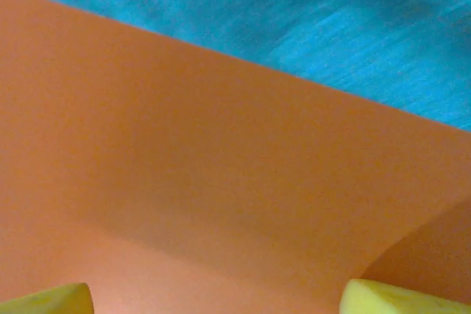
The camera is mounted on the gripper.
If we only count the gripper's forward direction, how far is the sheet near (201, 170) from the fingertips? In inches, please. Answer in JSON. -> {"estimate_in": 0.9}
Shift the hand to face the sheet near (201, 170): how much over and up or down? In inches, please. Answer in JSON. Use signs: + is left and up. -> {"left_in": 0.2, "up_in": 1.2}
